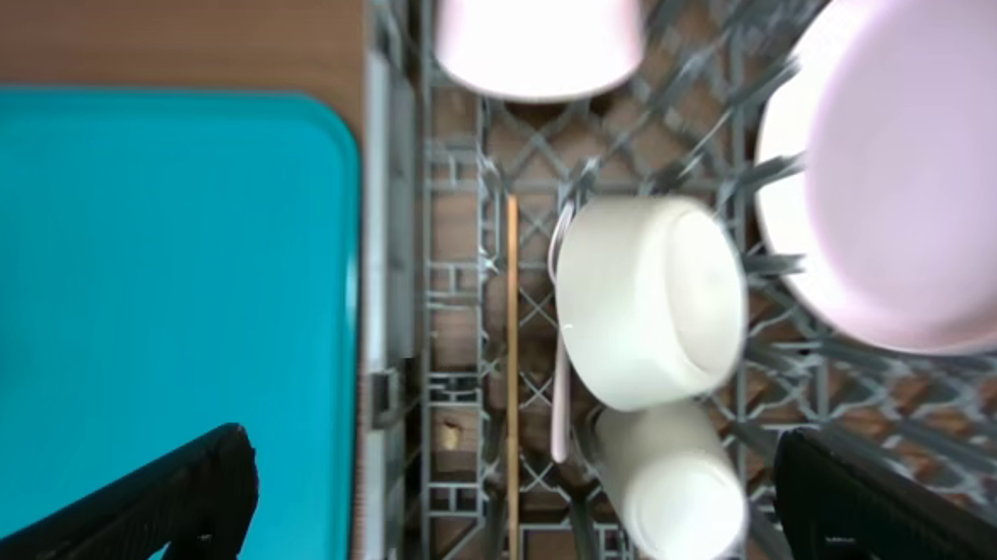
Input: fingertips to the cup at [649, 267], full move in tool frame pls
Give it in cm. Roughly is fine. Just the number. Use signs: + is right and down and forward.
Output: [6, 4, 16]
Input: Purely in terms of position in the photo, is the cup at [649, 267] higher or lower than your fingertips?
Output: higher
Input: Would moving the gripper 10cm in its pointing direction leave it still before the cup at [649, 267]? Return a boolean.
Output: true
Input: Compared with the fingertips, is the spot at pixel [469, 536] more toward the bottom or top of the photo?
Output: bottom
